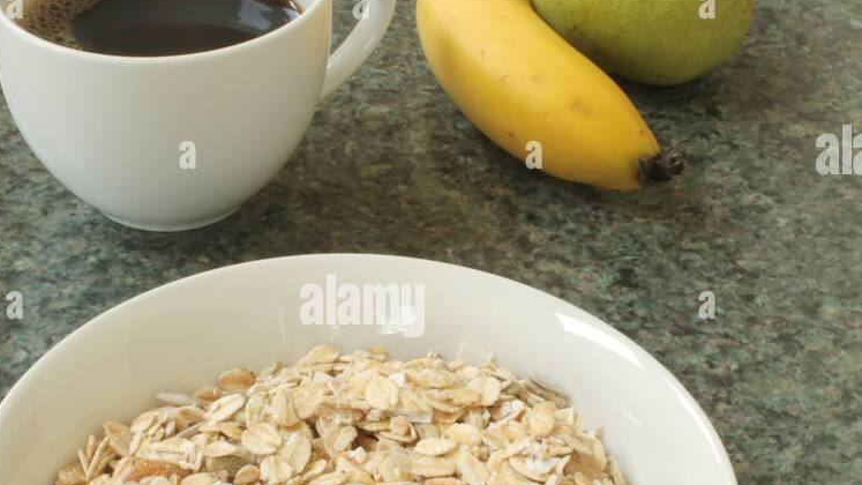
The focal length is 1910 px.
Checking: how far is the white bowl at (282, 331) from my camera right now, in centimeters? 47.7
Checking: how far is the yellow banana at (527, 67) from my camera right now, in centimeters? 55.0
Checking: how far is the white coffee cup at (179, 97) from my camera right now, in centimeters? 48.8
